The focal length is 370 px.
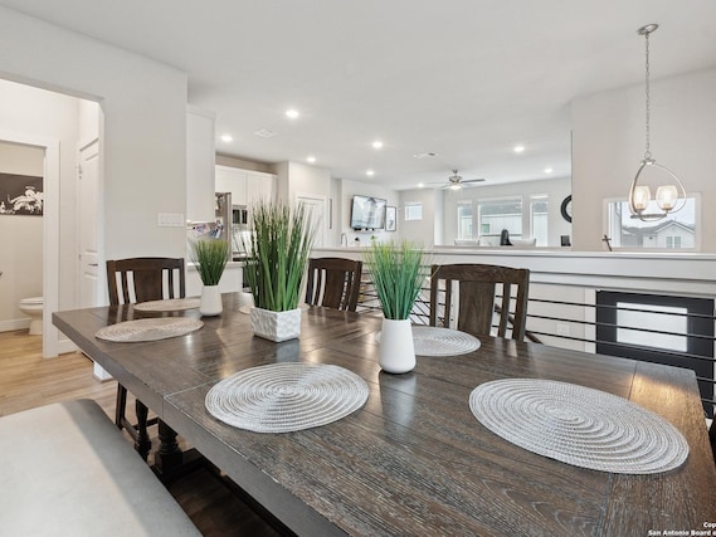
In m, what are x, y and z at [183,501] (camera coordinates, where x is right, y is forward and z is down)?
(-0.72, 1.50, 0.95)

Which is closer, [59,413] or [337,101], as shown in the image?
[59,413]

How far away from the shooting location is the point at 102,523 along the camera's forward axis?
0.77 metres

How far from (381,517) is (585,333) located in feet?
11.1

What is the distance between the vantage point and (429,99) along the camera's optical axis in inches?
151

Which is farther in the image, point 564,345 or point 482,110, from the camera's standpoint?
point 482,110

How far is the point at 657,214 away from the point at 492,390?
11.4 ft

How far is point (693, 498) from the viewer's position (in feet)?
1.54

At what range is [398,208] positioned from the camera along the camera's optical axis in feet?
32.3

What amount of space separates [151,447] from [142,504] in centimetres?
116

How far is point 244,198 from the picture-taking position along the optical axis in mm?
6024

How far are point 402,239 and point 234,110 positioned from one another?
3.81 metres

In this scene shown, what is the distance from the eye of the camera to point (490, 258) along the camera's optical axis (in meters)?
2.37

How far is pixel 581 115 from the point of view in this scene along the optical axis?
3773 millimetres

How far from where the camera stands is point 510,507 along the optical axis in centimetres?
46

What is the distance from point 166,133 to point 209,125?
2.32ft

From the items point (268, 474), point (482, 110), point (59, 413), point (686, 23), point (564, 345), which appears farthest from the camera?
point (482, 110)

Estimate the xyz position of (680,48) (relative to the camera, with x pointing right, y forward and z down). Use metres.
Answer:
(2.45, 2.84, -1.68)

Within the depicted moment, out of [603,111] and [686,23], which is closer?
[686,23]

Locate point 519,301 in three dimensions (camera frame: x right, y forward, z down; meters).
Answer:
(0.61, 1.42, 0.12)

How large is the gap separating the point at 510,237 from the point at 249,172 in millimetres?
5982

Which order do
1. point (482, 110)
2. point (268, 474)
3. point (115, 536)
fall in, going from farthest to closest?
point (482, 110) > point (115, 536) > point (268, 474)

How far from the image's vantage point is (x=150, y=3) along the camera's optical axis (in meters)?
2.30
